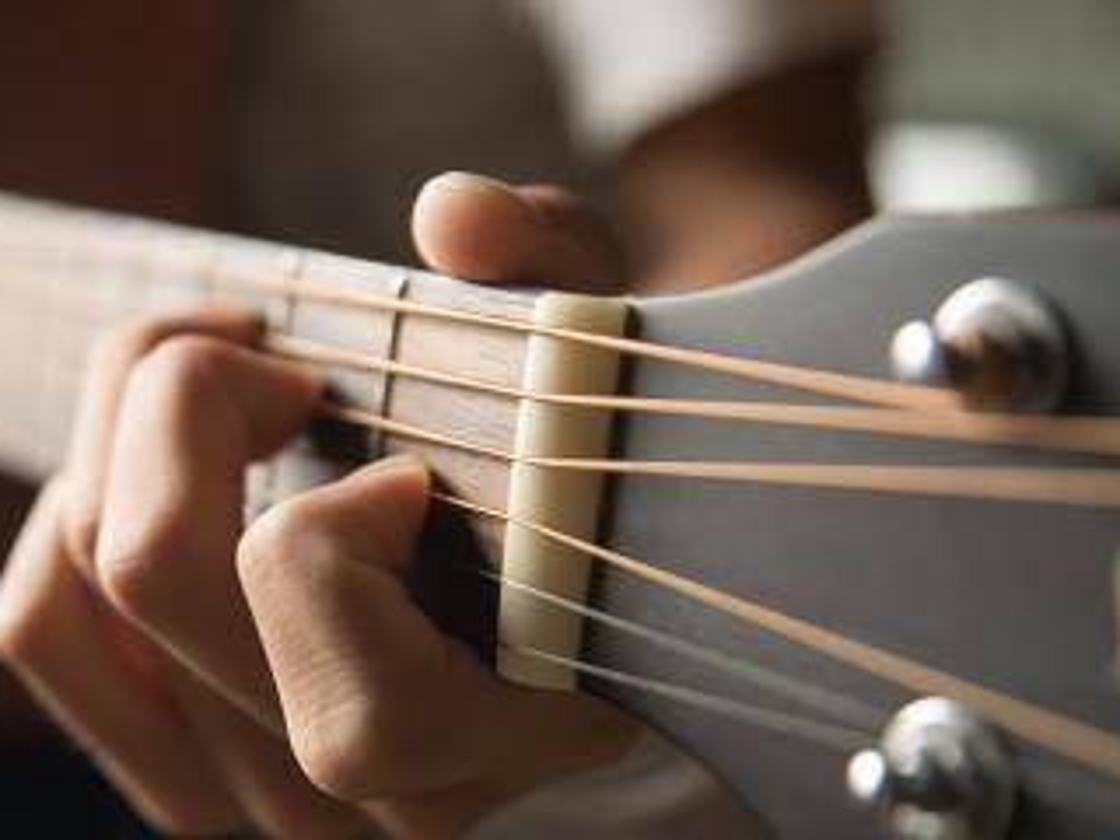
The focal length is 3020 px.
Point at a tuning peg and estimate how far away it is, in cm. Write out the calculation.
Pixel: (988, 348)
Edges: (890, 341), (1069, 358)
Apparent size = √((1069 - 890)² + (358 - 341)²) = 180 px
True size ≈ 1.6 cm
Depth = focal length · true size / apparent size = 3020 · 1.6 / 180 = 26.8 cm
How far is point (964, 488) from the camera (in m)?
0.277
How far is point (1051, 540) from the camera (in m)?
0.270
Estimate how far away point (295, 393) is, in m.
0.366
